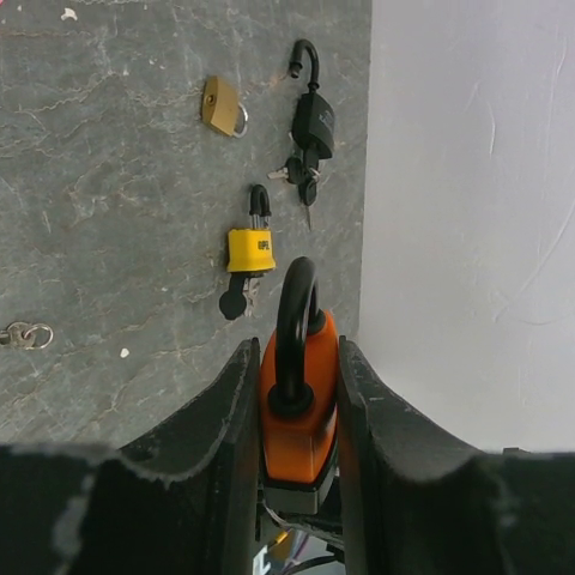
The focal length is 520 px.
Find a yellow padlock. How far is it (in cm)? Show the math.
Position in the image: (223, 113)
Opposite edges: (222, 134), (228, 83)
Apparent size = √((228 − 222)² + (134 − 83)²) = 51 px
True size ≈ 4.0 cm
Depth = focal length × true size ÷ apparent size = 520 × 4.0 ÷ 51 = 40.8 cm
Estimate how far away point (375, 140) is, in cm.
75.9
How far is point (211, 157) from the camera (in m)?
0.409
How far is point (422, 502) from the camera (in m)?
0.046
